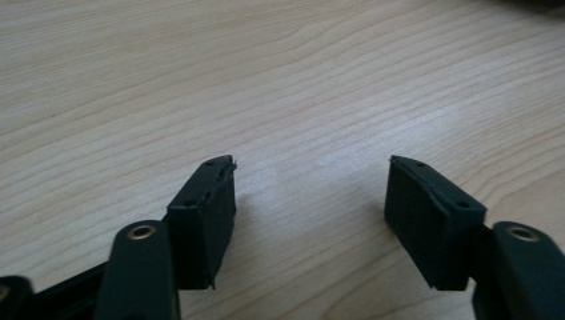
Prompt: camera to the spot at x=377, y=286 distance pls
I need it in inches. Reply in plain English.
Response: Looking through the camera, the spot at x=377, y=286 is about 3.8 inches away.

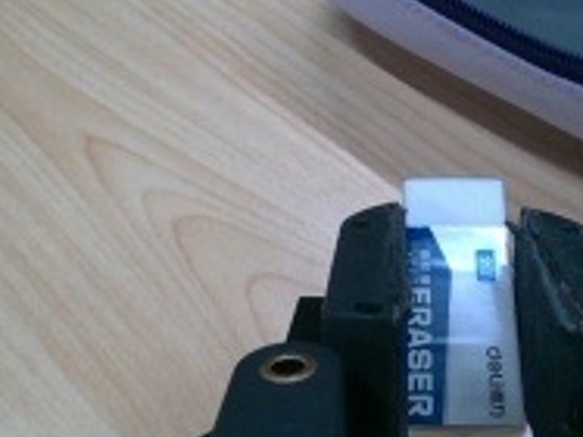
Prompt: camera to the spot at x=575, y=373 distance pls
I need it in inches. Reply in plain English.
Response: Looking through the camera, the spot at x=575, y=373 is about 2.7 inches away.

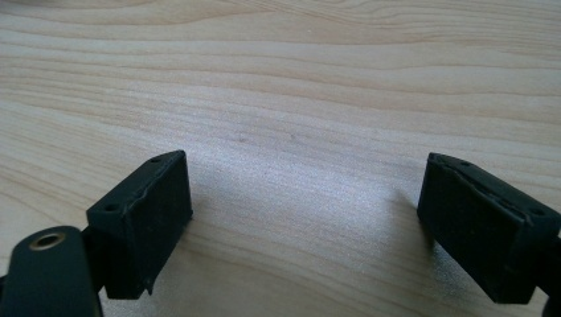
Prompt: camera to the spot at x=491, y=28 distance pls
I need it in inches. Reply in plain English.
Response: Looking through the camera, the spot at x=491, y=28 is about 5.7 inches away.

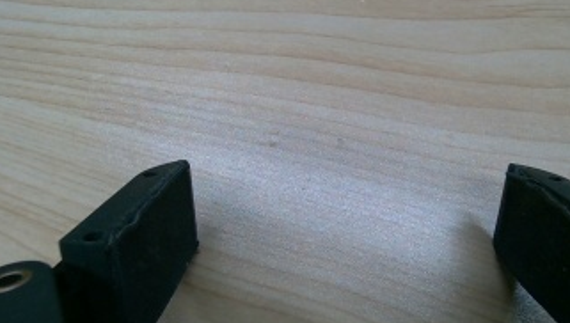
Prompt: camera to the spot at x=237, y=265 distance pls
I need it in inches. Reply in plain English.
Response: Looking through the camera, the spot at x=237, y=265 is about 3.9 inches away.

